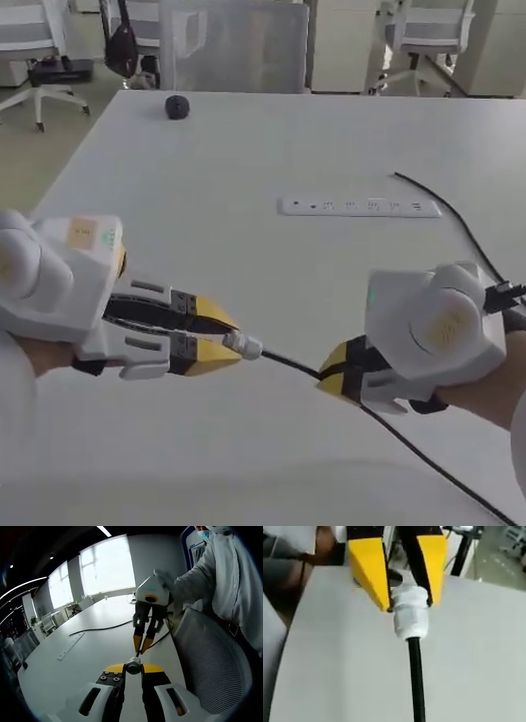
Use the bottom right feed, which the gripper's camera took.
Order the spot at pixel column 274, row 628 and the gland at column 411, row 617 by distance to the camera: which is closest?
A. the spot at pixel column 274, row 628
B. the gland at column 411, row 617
B
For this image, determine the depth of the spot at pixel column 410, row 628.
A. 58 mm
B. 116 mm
B
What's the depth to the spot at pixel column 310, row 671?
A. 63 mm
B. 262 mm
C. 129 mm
B
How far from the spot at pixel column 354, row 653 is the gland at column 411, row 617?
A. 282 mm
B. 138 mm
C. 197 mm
C
